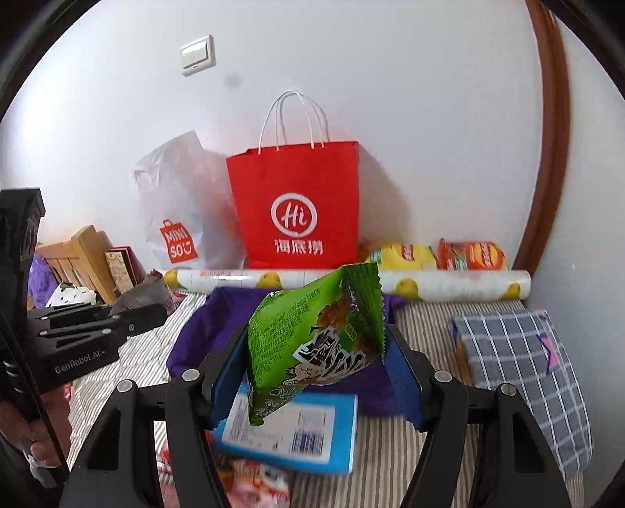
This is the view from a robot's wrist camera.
From this vantage point, how far off is the spot at (x=411, y=199)? In centimeters, please. Just the number. Answer: 48.0
Hey, which is nearer the camera, the spot at (x=230, y=451) or the spot at (x=216, y=204)? Answer: spot at (x=230, y=451)
How far into the scene is the spot at (x=409, y=95), counting from the camera? In centimeters, please. Just the number. Answer: 35.0
